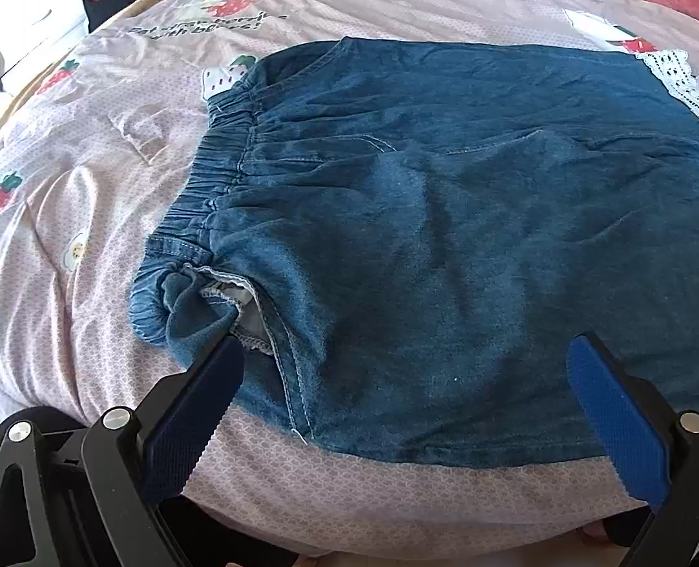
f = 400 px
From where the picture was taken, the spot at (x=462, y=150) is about 233 mm away.
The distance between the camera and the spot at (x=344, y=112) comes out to 269 mm.
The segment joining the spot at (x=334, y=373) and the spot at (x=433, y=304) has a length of 55 mm.
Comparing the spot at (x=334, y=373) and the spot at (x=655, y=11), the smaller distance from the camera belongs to the spot at (x=334, y=373).
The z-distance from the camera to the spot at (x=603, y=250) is 180 mm.
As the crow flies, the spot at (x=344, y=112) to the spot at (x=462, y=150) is 93 mm.
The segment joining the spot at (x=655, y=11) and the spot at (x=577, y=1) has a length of 182 mm.
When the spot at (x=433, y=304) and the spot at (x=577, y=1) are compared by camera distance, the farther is the spot at (x=577, y=1).
